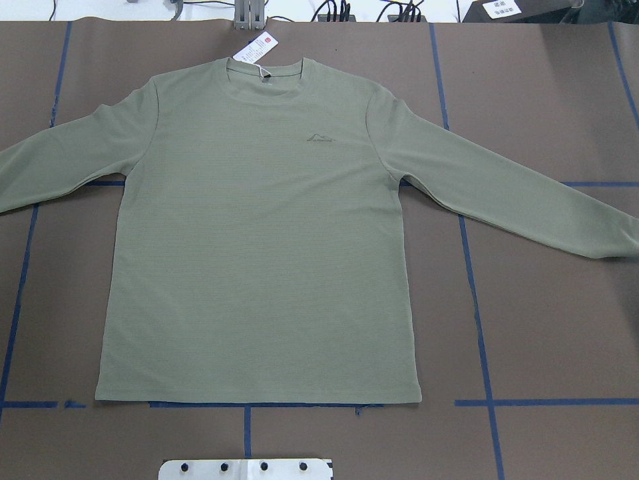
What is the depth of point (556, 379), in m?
0.781
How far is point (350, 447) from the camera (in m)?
0.735
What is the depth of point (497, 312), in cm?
81.9
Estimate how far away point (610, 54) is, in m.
1.023
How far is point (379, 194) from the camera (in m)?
0.892
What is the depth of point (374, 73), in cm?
99.1
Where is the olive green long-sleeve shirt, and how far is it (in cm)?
(259, 250), 85.2 cm
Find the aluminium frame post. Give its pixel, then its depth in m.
(249, 14), 0.987 m
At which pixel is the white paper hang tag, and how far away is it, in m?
(257, 47), 1.012 m
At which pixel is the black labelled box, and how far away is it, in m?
(489, 11), 1.110 m
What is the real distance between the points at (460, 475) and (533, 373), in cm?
21.2
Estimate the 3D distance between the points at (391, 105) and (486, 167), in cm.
22.4
